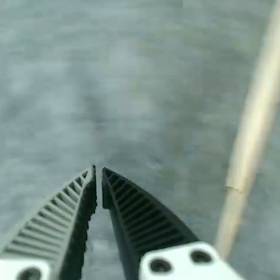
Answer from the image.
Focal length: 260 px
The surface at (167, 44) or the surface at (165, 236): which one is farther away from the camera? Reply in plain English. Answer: Looks like the surface at (167, 44).
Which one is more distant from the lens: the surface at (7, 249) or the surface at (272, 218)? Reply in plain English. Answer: That's the surface at (272, 218).
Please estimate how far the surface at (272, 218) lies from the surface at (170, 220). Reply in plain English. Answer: Approximately 0.110m.
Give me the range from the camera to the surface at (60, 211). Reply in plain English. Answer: Roughly 0.094m.
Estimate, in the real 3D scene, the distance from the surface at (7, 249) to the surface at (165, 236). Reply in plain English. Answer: ~0.049m
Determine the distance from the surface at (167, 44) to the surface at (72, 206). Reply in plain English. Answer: Around 0.124m.
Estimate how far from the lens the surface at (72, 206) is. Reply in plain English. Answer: That's 0.101m.
